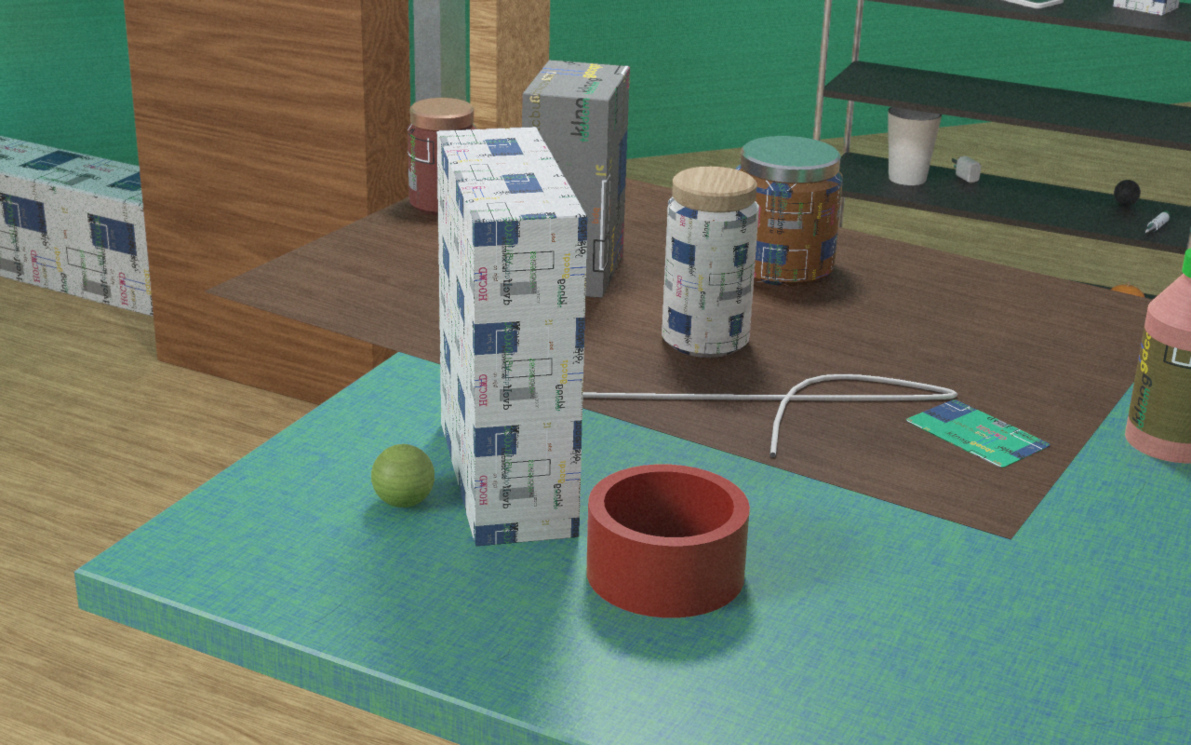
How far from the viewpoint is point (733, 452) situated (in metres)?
1.16

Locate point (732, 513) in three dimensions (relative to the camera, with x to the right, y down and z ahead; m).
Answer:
(0.080, 0.083, 1.009)

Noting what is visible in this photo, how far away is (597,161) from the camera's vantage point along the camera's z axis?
4.398ft

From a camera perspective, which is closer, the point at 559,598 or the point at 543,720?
the point at 543,720

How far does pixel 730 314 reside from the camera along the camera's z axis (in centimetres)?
127.7

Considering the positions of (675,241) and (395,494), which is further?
(675,241)

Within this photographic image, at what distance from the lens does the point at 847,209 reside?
398.4 centimetres

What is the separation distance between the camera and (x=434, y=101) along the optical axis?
154.3cm

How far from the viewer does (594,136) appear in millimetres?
1332

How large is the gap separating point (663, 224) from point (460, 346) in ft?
1.72

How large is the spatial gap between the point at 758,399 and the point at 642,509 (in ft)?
0.70

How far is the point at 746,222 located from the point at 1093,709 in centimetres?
46.8

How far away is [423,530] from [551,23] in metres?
3.12

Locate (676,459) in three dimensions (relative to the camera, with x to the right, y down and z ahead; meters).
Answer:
(0.054, 0.058, 1.152)

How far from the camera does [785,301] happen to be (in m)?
1.40

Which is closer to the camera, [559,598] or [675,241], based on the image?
[559,598]

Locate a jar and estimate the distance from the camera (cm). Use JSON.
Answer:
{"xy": [794, 208], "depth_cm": 138.7}

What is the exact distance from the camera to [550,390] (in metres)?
1.01
